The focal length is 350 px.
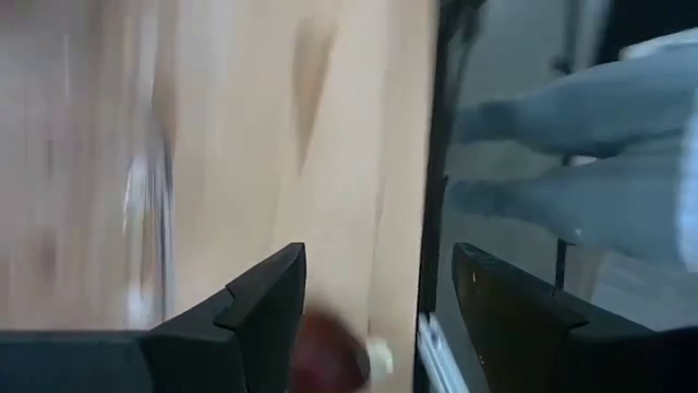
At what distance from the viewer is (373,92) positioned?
0.996ft

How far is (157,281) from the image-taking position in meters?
0.23

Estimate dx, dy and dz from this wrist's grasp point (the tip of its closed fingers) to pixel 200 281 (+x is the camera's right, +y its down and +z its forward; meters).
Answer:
(-0.116, 0.038, 0.137)

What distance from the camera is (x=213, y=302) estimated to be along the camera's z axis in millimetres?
68

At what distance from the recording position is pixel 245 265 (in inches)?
10.24

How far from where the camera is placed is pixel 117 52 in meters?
0.22

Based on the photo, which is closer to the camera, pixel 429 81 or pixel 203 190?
pixel 203 190

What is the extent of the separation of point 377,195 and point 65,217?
0.718 feet

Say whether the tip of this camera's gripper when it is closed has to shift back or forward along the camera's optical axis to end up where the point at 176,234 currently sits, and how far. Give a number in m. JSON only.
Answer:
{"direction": "forward", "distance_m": 0.129}

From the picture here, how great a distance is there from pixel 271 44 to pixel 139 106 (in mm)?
102

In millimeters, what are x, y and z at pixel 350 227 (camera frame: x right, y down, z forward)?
(0, 24, 298)

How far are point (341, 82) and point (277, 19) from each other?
2.64 inches

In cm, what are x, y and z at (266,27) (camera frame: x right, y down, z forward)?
(-6.3, -12.8, 26.1)

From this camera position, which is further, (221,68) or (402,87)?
(402,87)

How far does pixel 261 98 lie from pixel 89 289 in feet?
0.55

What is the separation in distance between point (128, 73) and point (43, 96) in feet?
0.15

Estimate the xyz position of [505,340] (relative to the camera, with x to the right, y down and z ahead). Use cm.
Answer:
(3.4, 3.1, 7.8)

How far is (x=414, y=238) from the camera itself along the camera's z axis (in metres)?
0.33

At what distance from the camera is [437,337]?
1.095ft

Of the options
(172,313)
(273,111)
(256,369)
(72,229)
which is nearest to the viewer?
(256,369)

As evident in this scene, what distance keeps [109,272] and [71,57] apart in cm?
13.3

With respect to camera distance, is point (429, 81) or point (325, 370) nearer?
point (325, 370)

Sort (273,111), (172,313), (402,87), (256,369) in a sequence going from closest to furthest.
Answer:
(256,369), (172,313), (273,111), (402,87)

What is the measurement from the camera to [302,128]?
276 mm

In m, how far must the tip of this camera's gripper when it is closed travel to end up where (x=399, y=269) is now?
0.22

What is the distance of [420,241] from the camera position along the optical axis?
332mm

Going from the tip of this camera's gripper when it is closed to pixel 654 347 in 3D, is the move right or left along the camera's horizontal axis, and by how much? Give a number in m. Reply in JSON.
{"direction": "right", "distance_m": 0.028}
